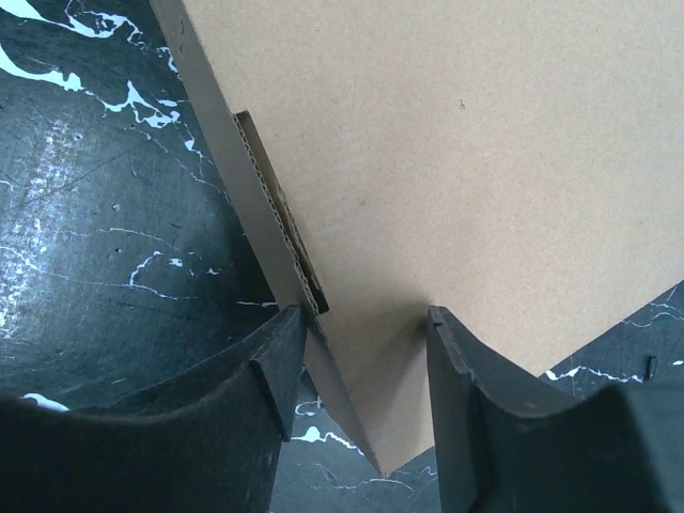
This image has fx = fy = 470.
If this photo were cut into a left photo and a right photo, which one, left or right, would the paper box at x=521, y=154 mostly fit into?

right

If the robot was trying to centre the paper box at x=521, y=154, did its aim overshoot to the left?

yes

